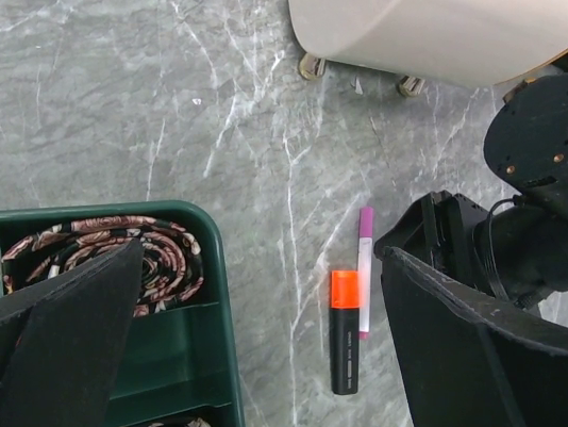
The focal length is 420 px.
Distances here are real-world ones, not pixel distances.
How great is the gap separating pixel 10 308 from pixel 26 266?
0.162m

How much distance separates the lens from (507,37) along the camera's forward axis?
0.302 meters

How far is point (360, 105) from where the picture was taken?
43.4 centimetres

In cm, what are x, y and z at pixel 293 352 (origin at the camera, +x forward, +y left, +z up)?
(35.6, -0.8, -11.8)

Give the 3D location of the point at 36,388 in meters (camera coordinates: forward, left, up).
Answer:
(0.085, 0.051, -0.036)

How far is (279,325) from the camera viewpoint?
35.5 centimetres

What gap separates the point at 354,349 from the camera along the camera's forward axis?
367 mm

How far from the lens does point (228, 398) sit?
24.9 cm

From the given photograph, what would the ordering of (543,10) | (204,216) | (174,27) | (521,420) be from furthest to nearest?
(174,27)
(543,10)
(204,216)
(521,420)

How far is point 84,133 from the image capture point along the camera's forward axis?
311mm

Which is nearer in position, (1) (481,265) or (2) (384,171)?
(1) (481,265)

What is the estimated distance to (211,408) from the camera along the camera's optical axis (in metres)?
0.254

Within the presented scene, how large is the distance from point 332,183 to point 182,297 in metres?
0.202

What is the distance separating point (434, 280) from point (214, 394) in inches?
7.95

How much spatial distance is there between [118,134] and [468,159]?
387mm

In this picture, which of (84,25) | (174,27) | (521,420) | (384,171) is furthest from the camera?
(384,171)

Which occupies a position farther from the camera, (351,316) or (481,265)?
(351,316)

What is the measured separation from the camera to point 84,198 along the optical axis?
304 mm

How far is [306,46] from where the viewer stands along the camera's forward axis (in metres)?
0.363

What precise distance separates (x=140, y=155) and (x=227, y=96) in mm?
95

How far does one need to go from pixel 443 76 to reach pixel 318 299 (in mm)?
227

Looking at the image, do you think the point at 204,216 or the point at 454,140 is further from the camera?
the point at 454,140

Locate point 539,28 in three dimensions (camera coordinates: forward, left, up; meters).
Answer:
(0.295, -0.183, 0.132)
